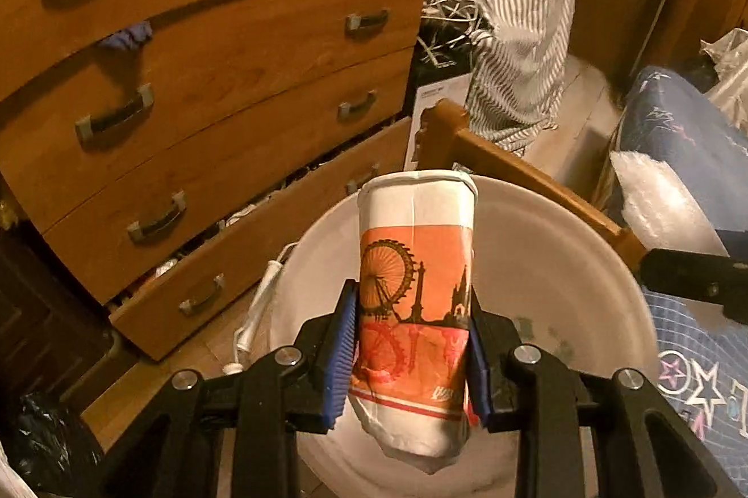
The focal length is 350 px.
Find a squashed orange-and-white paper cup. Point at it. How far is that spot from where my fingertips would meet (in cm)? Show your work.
Where the fingertips would meet: pixel (407, 301), depth ≈ 13.1 cm
Squashed orange-and-white paper cup: pixel (417, 286), depth ≈ 9.3 cm
Forward = object depth - fingertip depth = 9.3 - 13.1 = -3.8 cm
Right of the fingertips ≈ 0.3 cm
Down from the fingertips ≈ -1.4 cm
Straight-line distance = √(forward² + right² + down²) = √((-3.8)² + 0.3² + (-1.4)²) = 4.1 cm
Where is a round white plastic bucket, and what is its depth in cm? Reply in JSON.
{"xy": [604, 286], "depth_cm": 21.8}
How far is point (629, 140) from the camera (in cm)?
58.8
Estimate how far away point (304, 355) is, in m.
0.08
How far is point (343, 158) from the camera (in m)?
0.67
